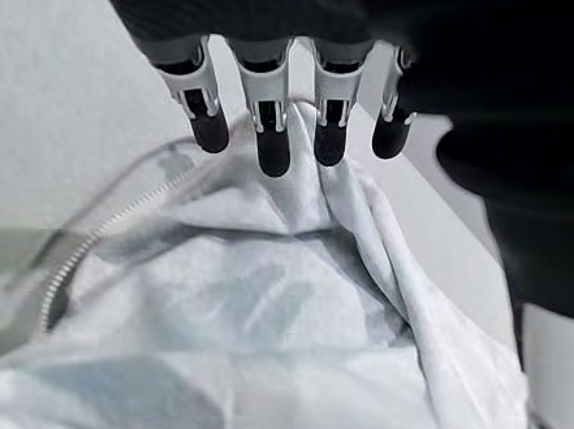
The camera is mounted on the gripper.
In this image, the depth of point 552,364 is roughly 67 millimetres.
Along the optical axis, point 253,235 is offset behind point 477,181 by 206 millimetres.
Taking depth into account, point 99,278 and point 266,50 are 202 millimetres apart.
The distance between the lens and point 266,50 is 112 millimetres.
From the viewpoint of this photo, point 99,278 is 257 millimetres away.
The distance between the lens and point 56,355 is 231 millimetres.
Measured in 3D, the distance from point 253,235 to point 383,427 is 134 millimetres.
